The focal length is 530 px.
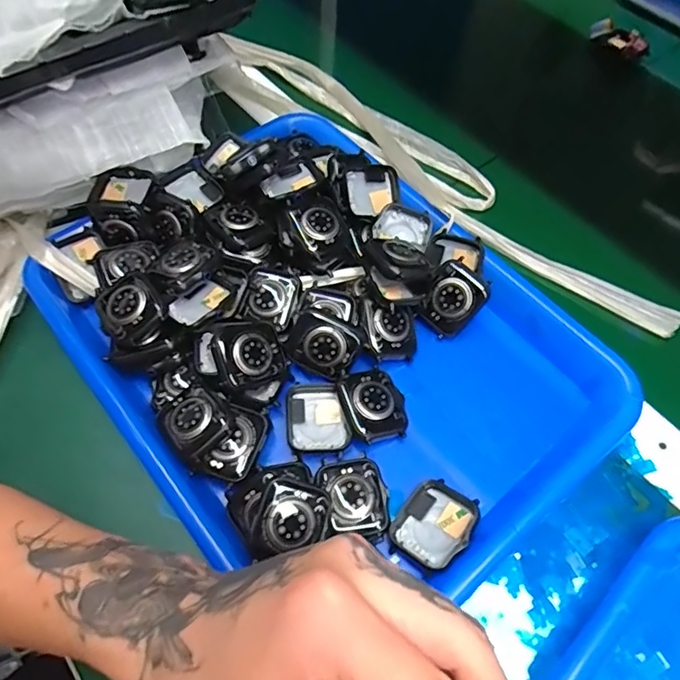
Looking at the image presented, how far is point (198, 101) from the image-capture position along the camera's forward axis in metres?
0.367

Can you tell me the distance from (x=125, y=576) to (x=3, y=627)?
6.0 cm

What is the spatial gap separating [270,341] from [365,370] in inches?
2.41

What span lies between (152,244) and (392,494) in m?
0.226

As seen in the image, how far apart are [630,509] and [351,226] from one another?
0.249 meters

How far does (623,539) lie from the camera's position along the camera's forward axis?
0.972ft

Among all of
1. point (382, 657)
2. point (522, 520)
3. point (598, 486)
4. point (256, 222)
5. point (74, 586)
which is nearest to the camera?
point (382, 657)

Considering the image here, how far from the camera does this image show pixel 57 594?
20.7cm

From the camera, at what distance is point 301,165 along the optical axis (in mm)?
376

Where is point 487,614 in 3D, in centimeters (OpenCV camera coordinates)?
(7.6, 14.1, 27.4)

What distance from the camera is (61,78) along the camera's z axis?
0.997ft

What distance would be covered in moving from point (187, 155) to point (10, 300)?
0.511 ft

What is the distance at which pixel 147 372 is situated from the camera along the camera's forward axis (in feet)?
1.060

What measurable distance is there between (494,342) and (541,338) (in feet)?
0.094

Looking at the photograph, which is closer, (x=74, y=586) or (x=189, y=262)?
(x=74, y=586)

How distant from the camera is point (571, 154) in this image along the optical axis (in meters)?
1.014

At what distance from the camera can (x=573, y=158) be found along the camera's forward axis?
1.002 meters

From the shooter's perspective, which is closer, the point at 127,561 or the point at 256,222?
the point at 127,561

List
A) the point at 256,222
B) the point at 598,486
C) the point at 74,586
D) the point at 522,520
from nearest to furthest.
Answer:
the point at 74,586 → the point at 522,520 → the point at 598,486 → the point at 256,222

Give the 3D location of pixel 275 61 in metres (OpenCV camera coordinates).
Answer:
(-0.058, -0.248, 0.475)

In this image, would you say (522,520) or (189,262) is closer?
(522,520)

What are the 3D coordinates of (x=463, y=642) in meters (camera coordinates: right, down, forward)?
(0.039, 0.096, 0.170)

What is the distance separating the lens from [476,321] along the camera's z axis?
1.138 feet
